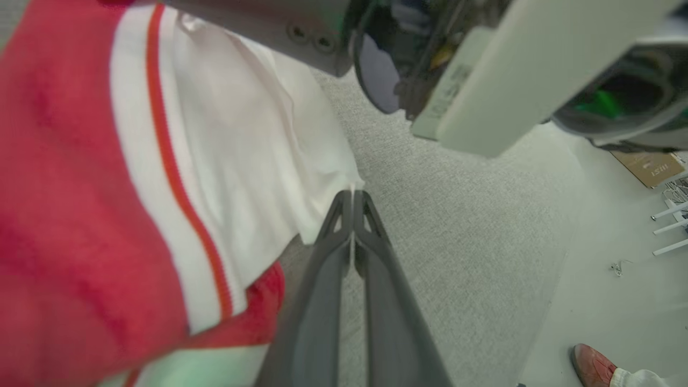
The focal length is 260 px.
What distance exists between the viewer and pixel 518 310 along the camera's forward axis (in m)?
0.18

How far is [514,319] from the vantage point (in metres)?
0.17

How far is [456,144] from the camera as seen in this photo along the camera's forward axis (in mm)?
65

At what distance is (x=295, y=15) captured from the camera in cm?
5.6

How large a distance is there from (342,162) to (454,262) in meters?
0.09

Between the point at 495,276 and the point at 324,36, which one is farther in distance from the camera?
the point at 495,276

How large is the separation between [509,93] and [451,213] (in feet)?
0.47

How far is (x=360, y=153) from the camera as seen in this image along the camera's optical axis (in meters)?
0.17

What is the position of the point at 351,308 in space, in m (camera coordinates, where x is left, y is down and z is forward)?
(-0.004, 0.056, 0.118)

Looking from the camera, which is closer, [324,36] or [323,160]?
[324,36]

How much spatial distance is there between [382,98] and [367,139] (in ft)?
0.36

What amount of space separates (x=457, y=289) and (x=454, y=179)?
0.282 feet

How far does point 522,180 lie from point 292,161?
0.797ft

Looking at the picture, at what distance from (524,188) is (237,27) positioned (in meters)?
0.28

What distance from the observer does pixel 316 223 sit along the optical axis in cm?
12.1

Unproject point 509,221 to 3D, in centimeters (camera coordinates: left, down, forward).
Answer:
(-13.8, 2.9, 21.6)

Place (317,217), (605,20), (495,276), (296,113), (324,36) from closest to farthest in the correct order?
(605,20)
(324,36)
(317,217)
(296,113)
(495,276)

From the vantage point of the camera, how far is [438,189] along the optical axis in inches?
7.42

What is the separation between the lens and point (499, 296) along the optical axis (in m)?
0.17

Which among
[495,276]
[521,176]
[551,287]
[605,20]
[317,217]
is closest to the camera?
[605,20]

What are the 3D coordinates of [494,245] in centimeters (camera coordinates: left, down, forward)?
(-11.0, 4.4, 19.0)

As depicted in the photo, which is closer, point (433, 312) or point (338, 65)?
point (338, 65)

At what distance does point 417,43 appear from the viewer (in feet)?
0.18
